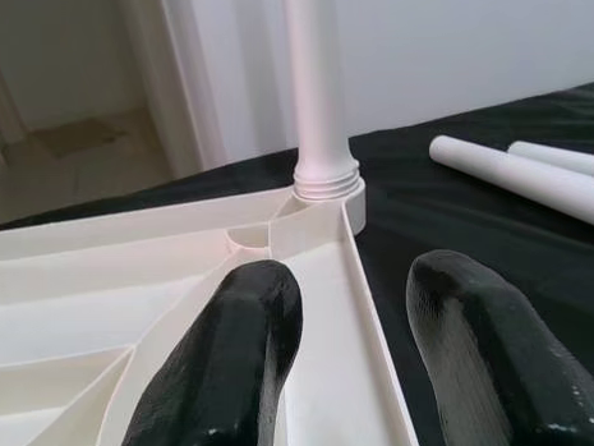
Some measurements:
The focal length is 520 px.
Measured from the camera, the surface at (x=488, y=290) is 7 centimeters away.
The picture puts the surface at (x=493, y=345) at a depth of 6 centimeters.
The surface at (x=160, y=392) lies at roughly 6 centimeters from the camera.
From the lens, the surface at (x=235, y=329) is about 7 centimeters away.
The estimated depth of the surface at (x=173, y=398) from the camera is 6 centimeters.
